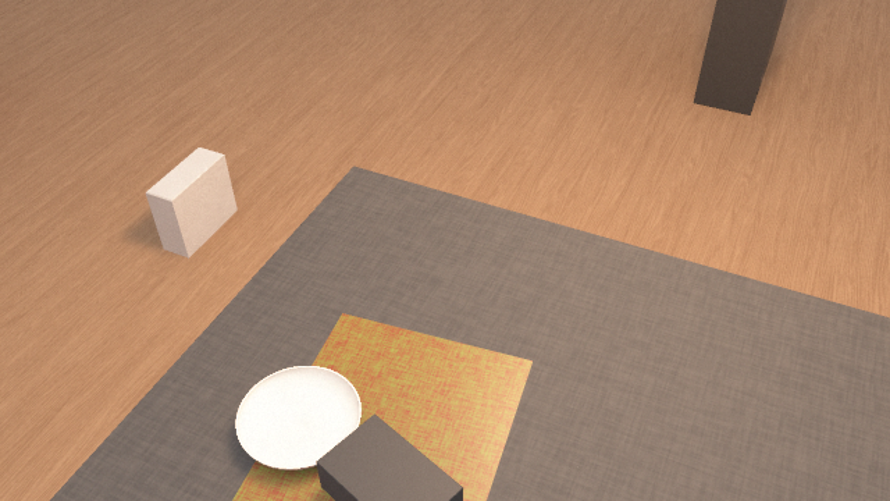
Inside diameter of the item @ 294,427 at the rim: 15.3 cm
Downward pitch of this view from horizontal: 42 deg
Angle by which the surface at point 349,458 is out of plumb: 90 deg
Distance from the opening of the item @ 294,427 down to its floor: 1.7 cm
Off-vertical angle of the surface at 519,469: 90 deg
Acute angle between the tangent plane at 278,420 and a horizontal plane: 0 deg
